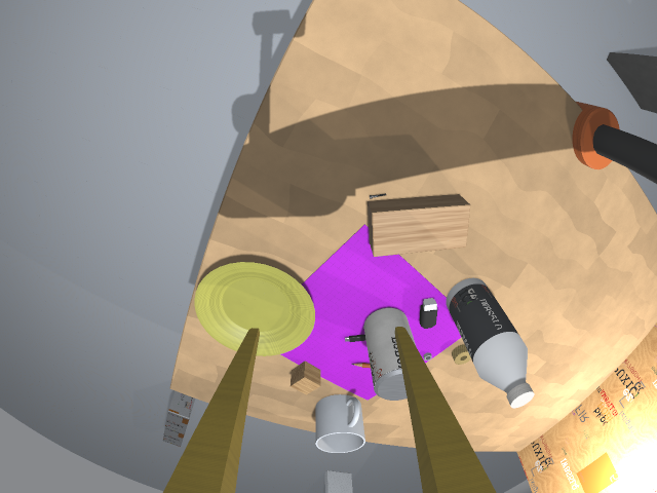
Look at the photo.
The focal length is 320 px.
The extra depth of the plate at [255, 305] over the block at [418, 224] is ninety-one millimetres.
In this image, the depth of the point at [462, 421] is roughly six hundred forty-eight millimetres.
The depth of the gear at [461, 354] minus the depth of the bottle at [491, 339] comes out to one hundred fifty-eight millimetres.
